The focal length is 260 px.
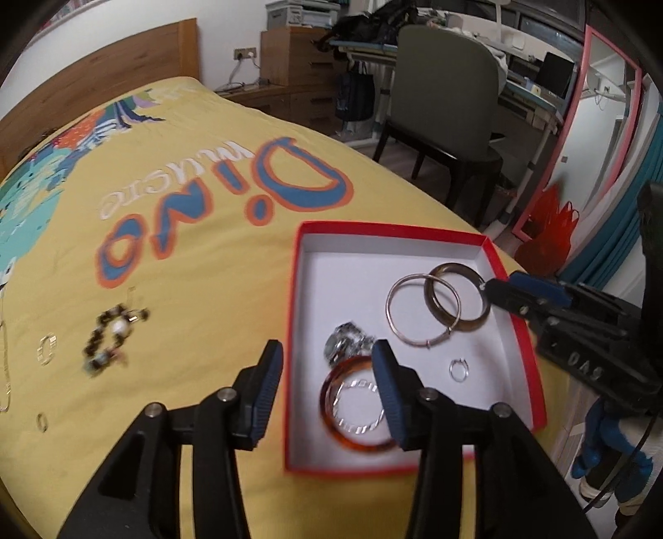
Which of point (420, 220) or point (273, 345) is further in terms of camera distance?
point (420, 220)

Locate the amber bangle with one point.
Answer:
(328, 417)

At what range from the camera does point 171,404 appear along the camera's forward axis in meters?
0.151

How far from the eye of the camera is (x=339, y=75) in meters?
1.168

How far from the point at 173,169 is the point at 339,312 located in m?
0.370

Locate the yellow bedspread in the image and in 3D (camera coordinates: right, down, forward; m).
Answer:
(187, 256), at (-0.146, -0.023, 0.234)

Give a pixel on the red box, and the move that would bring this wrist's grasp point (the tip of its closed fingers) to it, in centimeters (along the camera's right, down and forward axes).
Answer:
(520,332), offset (17.3, 1.3, 4.6)

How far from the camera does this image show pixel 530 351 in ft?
0.525

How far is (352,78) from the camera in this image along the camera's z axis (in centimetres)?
114.4

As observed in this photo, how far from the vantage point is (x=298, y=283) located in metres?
0.214

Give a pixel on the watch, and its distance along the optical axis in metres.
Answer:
[346, 348], 0.189 metres

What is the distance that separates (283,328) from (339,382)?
6.2 cm

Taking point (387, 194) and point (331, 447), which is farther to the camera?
point (387, 194)

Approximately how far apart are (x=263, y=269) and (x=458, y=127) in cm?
77.3

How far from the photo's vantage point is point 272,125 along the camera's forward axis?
1.594ft

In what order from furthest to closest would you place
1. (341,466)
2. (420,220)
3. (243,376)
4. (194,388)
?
(420,220) → (194,388) → (341,466) → (243,376)

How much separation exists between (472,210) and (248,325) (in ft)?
4.458

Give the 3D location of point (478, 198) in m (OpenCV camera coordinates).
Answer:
(0.778, -0.417, 1.103)

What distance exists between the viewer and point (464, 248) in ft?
0.813

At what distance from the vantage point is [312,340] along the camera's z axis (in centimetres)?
19.9

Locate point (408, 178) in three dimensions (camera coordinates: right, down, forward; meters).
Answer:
(0.461, -0.576, 1.328)
